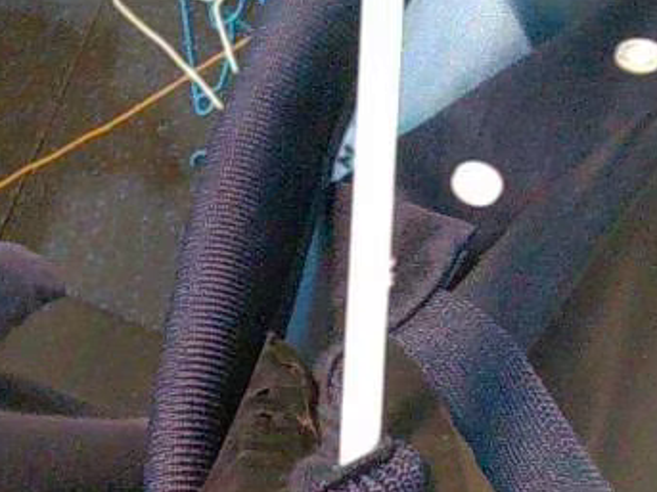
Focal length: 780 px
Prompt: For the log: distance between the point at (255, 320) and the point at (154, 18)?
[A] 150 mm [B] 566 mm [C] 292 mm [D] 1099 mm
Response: D

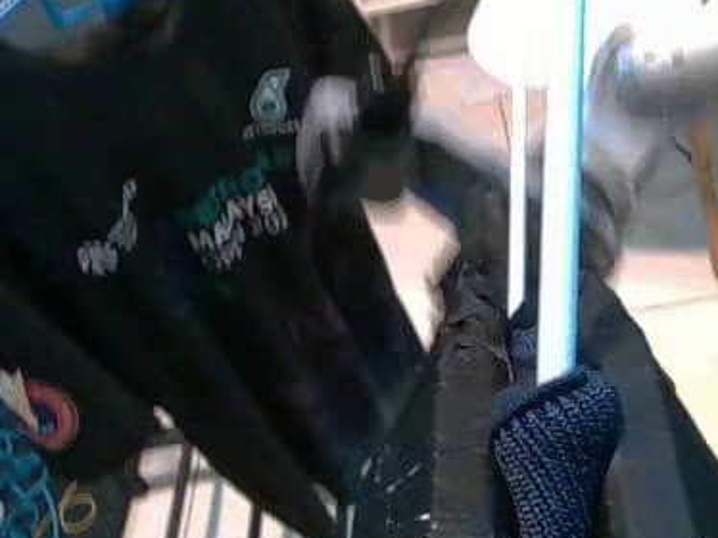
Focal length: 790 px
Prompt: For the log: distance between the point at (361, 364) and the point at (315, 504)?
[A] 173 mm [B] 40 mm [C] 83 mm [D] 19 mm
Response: A

